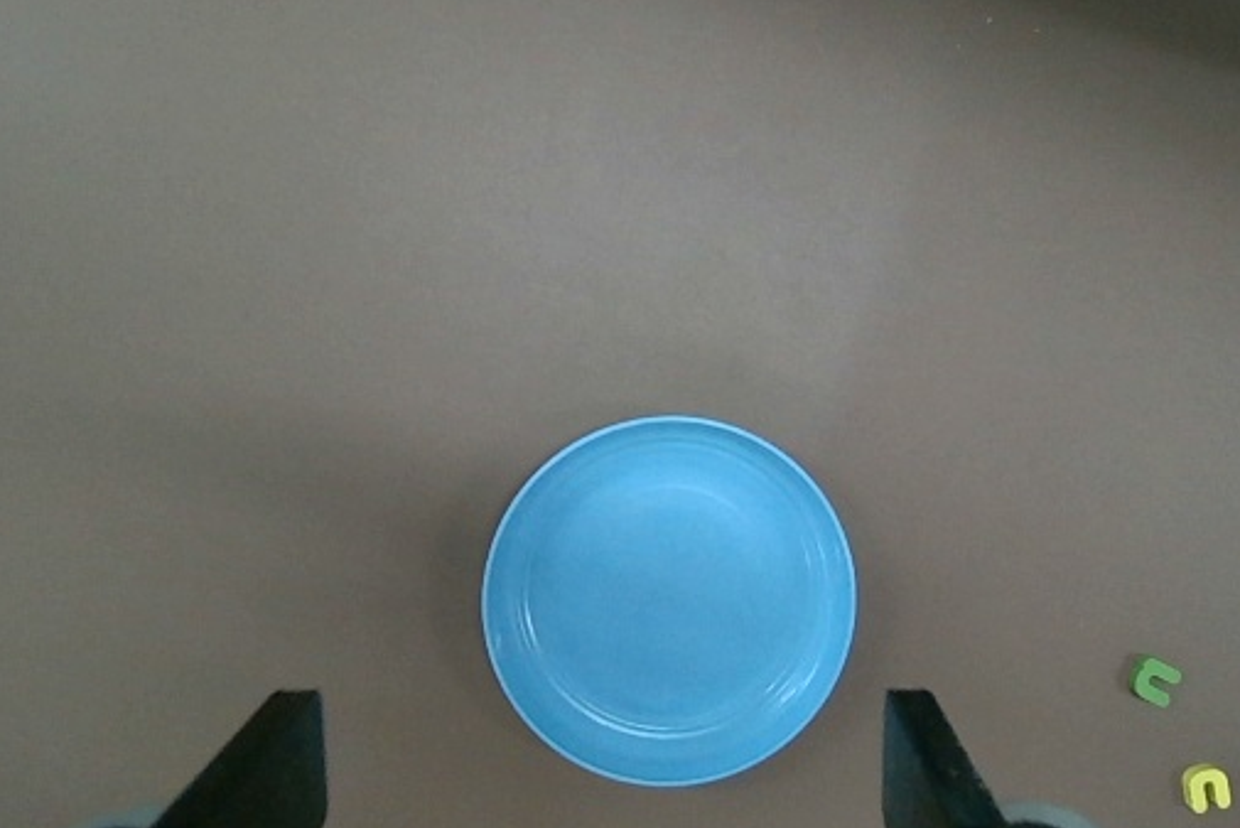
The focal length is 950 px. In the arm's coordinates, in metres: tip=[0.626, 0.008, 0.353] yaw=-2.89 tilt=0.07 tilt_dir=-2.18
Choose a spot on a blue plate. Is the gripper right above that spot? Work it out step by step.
Blue plate: at (669, 603)
Spot straight below the gripper: (614, 441)
Offset right in the image ~ 0.028 m
Offset up in the image ~ -0.092 m
Image right, in the arm's axes = (cos(yaw), sin(yaw)) = (cos(-2.89), sin(-2.89)) = (-0.969, -0.249)
Image up, in the arm's axes = (-sin(yaw), cos(yaw)) = (0.249, -0.969)
Move = offset right * image right + offset up * image up = 0.028 * (-0.969, -0.249) + (-0.092) * (0.249, -0.969) = (-0.050, 0.082) m
Target = tip + move = (0.626, 0.008) + (-0.050, 0.082) = (0.576, 0.090) m
Distance to move = sqrt((-0.050)**2 + 0.082**2) = 0.096 m
Lined up (within 0.02 m)? 0.096 >= 0.02, so no
